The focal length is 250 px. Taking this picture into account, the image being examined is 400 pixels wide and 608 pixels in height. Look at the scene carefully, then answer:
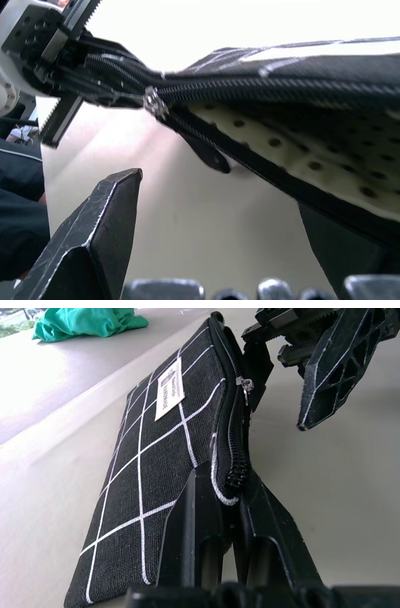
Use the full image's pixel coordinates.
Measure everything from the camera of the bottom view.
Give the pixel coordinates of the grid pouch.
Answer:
(156,470)

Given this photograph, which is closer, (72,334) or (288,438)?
(288,438)

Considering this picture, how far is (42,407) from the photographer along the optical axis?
0.254 m

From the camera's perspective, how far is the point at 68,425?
22.6cm

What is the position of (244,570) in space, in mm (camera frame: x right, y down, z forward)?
(13, 30, 67)

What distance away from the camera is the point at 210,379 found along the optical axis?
13.5 cm

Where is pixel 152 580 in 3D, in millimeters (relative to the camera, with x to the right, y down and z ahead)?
(-17, 45, 91)

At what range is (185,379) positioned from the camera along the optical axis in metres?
0.160

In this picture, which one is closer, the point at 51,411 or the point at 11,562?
the point at 11,562

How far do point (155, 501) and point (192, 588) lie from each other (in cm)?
6.5

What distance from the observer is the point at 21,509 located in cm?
15.6

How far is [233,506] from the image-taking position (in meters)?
0.070

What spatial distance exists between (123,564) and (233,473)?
67mm

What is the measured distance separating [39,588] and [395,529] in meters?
0.184

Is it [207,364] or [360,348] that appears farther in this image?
[207,364]

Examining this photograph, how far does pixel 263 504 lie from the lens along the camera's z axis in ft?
0.221

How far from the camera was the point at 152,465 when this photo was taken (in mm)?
132

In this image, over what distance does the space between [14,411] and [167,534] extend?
0.270m
